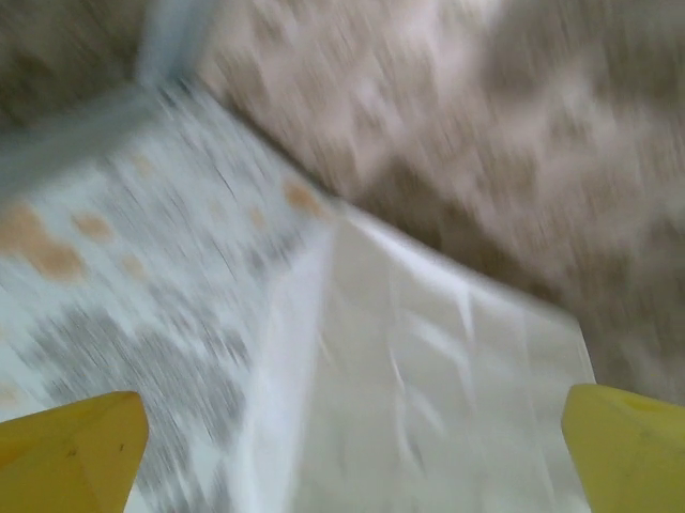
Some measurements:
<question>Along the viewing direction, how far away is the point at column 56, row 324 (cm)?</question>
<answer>29.0 cm.</answer>
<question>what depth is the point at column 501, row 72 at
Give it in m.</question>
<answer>0.373 m.</answer>
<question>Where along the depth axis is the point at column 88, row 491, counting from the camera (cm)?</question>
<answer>7.6 cm.</answer>
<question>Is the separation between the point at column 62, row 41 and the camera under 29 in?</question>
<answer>Yes.</answer>
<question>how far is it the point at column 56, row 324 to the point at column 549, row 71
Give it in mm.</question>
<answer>439 mm.</answer>
